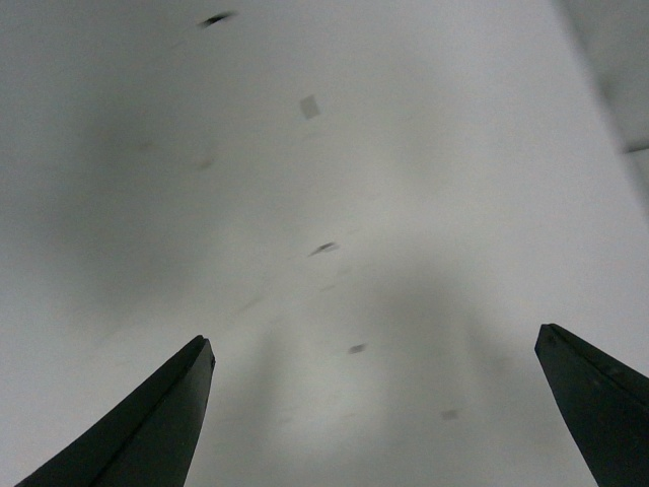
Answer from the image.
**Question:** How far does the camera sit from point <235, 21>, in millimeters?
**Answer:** 190 mm.

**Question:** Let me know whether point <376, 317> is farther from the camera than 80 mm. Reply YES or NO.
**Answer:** YES

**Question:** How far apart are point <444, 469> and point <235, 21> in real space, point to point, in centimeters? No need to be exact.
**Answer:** It comes to 23 cm.

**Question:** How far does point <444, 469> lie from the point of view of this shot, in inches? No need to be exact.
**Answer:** Maybe 7 in.

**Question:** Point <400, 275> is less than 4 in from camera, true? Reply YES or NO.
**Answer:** NO

